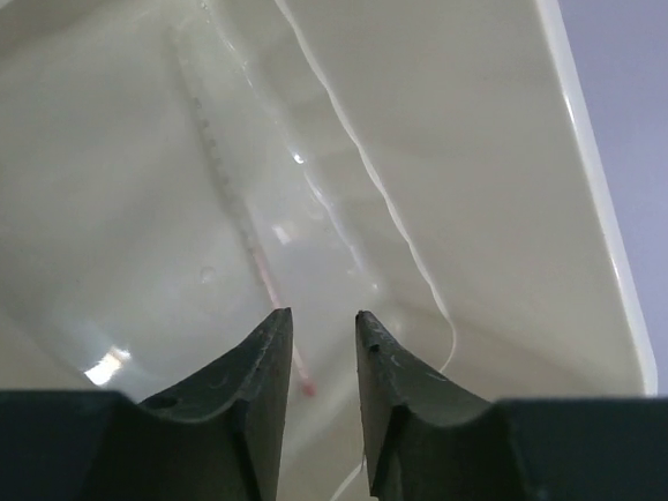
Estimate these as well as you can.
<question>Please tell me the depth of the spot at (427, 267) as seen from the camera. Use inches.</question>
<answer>10.0</answer>
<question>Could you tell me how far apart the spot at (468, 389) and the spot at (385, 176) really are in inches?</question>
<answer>5.1</answer>
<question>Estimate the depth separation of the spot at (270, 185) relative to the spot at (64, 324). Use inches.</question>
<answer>2.0</answer>
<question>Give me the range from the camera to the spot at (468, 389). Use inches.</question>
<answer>9.9</answer>
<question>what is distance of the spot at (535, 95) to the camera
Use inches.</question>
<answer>5.9</answer>
